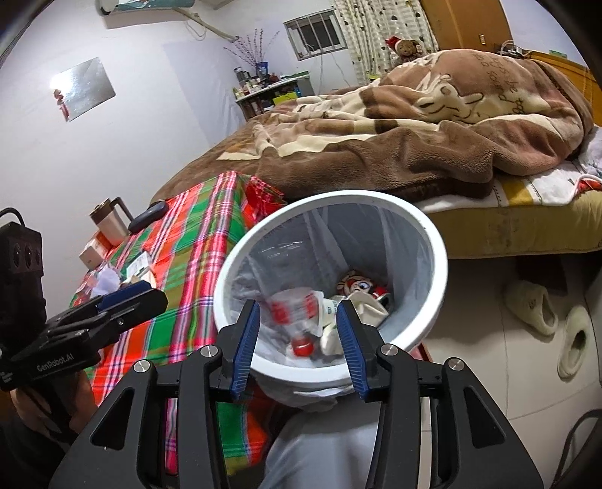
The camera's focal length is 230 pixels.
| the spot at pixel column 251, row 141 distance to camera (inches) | 34 |
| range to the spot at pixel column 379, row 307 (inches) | 11 |
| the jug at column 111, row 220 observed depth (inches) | 21 |
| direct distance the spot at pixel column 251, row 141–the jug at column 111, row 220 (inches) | 24 |
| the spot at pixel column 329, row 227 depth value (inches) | 13 |
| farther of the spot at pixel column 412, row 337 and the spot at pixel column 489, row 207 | spot at pixel column 489, row 207 |
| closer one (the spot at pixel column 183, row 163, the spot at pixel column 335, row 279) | spot at pixel column 335, row 279 |
